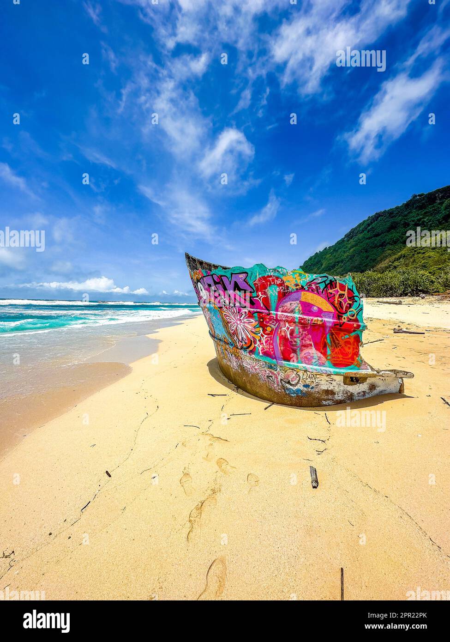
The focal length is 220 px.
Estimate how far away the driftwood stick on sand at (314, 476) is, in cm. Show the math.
Edges: (312, 466), (315, 489)
Physical size ≈ 23.7 cm
Apparent size = √((315 − 312)² + (489 − 466)²) = 23 px
Distance from the camera = focal length × physical size ÷ apparent size = 220 × 23.7 ÷ 23 = 226.7 cm
